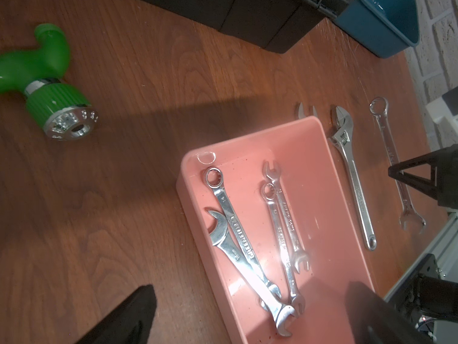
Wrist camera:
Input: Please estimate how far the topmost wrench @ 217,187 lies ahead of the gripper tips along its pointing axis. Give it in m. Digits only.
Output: 0.139
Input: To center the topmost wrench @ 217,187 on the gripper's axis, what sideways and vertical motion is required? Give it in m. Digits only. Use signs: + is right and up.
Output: -0.041, -0.033
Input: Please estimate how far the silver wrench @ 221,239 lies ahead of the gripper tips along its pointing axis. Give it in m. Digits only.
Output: 0.110
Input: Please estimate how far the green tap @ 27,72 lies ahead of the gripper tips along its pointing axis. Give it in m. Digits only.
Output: 0.104
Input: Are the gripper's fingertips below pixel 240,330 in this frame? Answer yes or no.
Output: no
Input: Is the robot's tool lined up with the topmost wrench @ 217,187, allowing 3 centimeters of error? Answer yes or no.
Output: no
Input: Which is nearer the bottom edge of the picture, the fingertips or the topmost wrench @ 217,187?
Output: the fingertips
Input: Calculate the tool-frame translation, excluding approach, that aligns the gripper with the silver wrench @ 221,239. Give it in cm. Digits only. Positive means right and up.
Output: -3.6, -7.9
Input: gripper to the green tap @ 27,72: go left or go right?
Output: left
